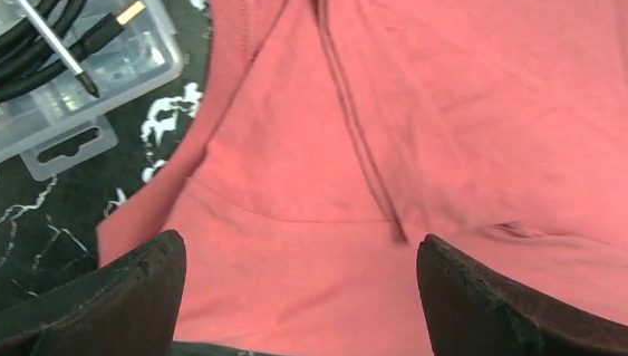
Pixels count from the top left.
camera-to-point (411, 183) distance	31 cm
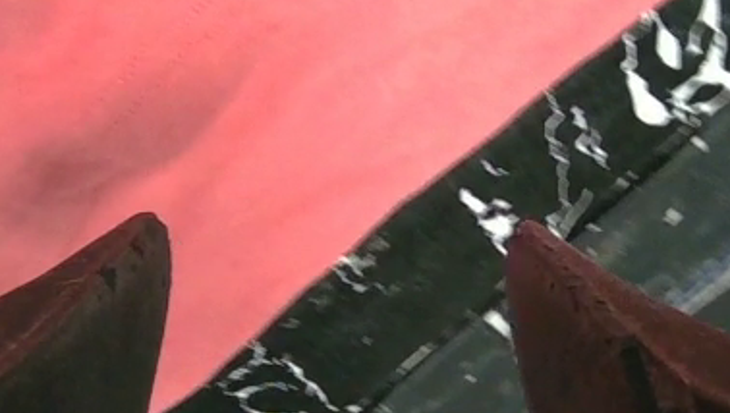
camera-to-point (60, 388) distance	10 cm
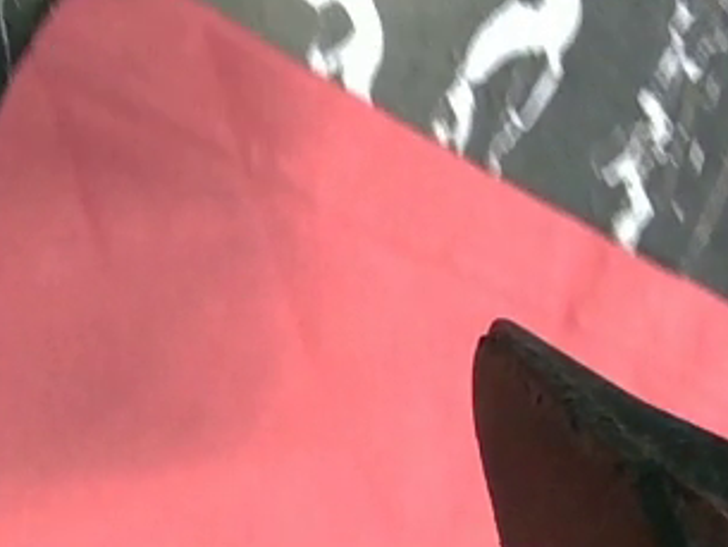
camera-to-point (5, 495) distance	19 cm
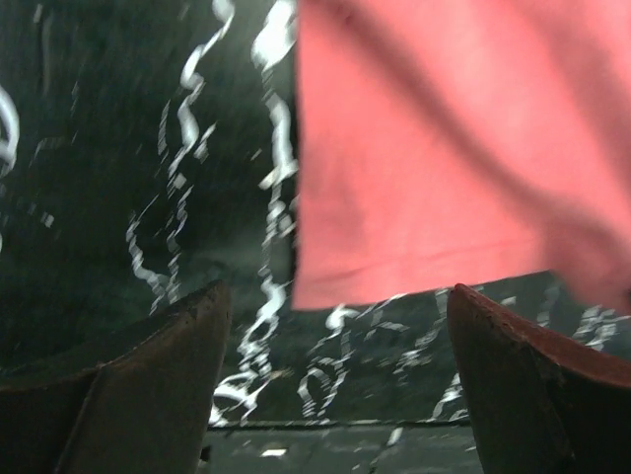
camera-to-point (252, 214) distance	17 cm
